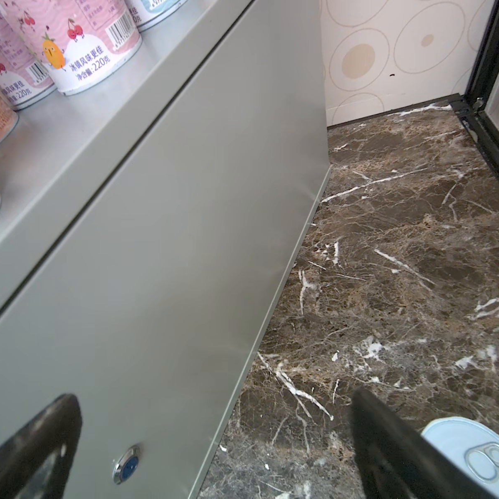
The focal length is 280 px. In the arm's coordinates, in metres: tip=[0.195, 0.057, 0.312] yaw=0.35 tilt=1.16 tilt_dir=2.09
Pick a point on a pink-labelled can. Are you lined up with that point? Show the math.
Pink-labelled can: at (82, 35)
Spot straight below the gripper: (309, 457)
Offset right in the image ~ -0.060 m
Offset up in the image ~ 0.189 m
Image right, in the arm's axes = (cos(yaw), sin(yaw)) = (cos(0.35), sin(0.35)) = (0.939, 0.343)
Image up, in the arm's axes = (-sin(yaw), cos(yaw)) = (-0.343, 0.939)
Move = offset right * image right + offset up * image up = -0.060 * (0.939, 0.343) + 0.189 * (-0.343, 0.939) = (-0.121, 0.157) m
Target = tip + move = (0.195, 0.057) + (-0.121, 0.157) = (0.074, 0.214) m
Distance to move = sqrt((-0.121)**2 + 0.157**2) = 0.198 m
Lined up (within 0.02 m)? 0.198 >= 0.02, so no
